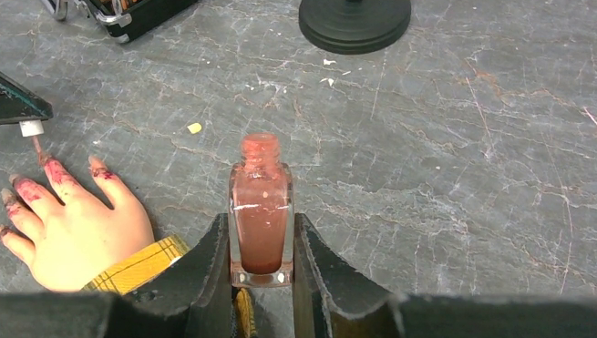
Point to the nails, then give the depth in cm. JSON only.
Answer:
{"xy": [46, 159], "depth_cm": 32.2}

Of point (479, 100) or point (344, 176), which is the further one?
point (479, 100)

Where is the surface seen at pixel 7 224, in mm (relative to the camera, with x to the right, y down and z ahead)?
(-246, 47, 312)

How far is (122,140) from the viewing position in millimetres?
349

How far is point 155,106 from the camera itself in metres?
0.37

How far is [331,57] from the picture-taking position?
380mm

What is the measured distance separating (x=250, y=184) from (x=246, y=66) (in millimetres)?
289

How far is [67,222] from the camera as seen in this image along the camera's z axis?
0.27 m

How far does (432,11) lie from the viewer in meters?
0.40

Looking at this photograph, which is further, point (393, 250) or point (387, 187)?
point (387, 187)

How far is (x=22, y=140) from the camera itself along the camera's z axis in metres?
0.36

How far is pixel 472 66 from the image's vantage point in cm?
36.0

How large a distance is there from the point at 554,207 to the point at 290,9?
0.30 metres

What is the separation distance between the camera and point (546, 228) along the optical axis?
281mm

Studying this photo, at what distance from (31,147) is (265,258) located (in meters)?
0.34

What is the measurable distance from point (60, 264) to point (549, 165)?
0.36 meters

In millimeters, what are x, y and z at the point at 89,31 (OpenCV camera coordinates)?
(-239, -158, 435)

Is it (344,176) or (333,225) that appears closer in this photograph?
(333,225)
